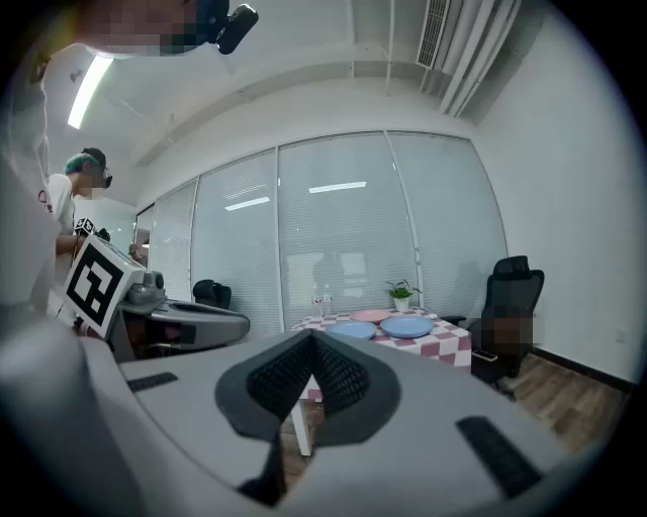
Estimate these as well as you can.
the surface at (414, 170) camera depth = 1102 mm
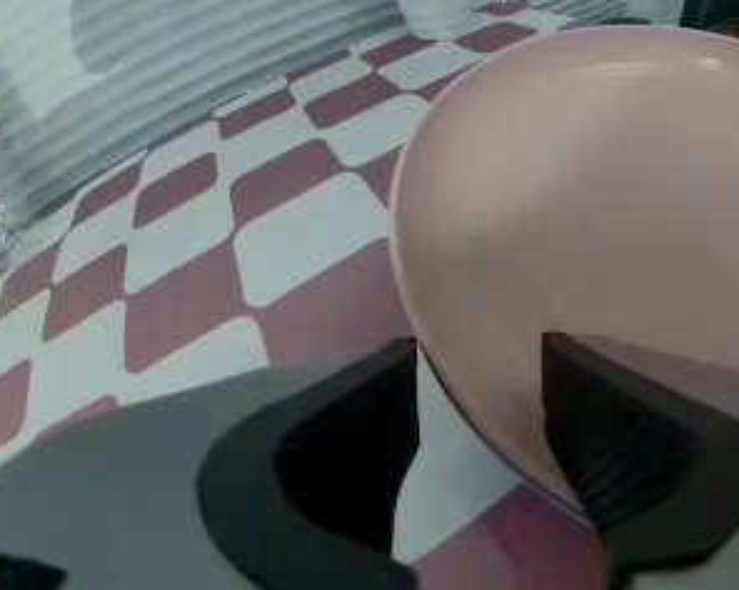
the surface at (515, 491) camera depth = 122 mm
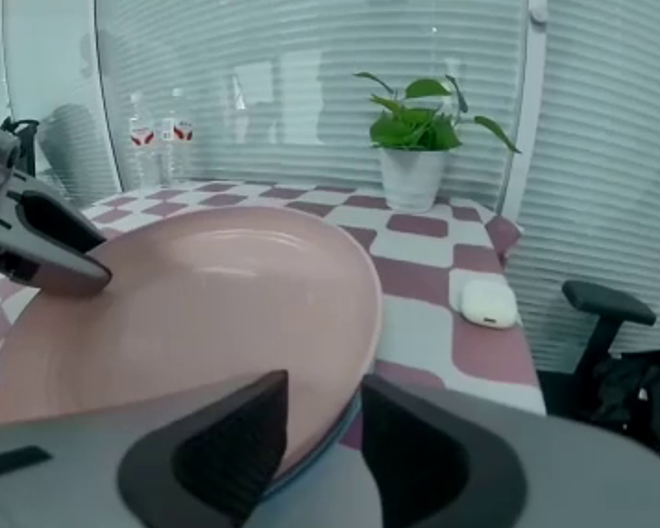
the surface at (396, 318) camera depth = 217 mm
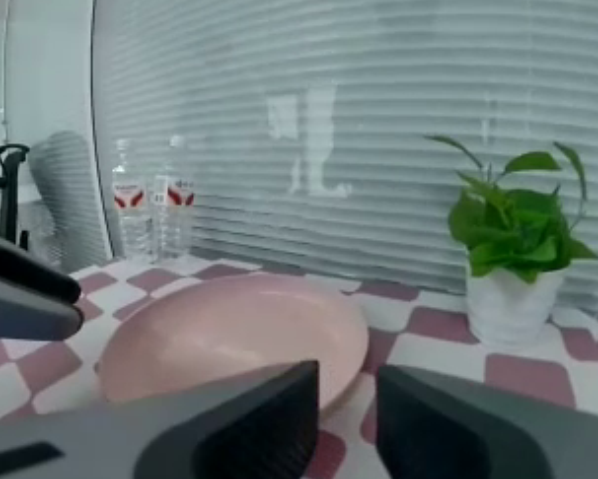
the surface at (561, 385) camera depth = 188 mm
